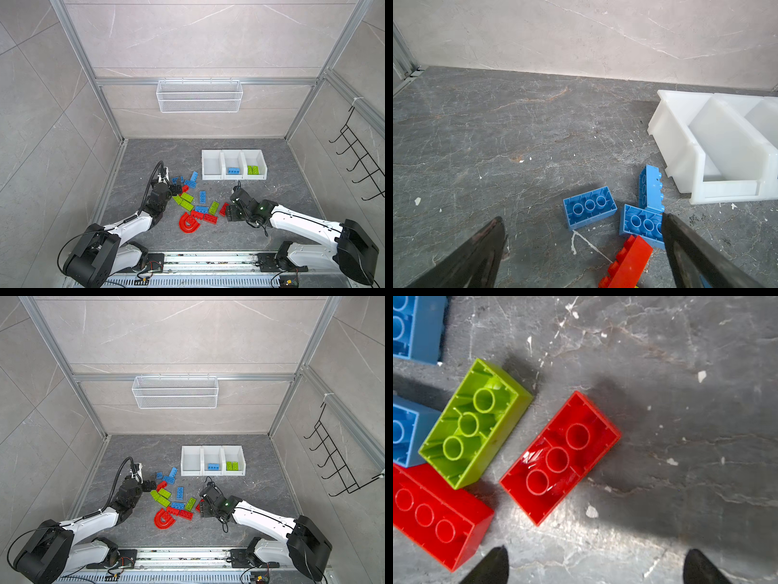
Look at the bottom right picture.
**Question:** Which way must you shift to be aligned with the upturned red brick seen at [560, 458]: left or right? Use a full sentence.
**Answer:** From the hand's current position, the upturned red brick seen at [560, 458] is to the left.

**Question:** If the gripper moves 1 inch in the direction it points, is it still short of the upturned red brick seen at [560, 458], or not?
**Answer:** Yes.

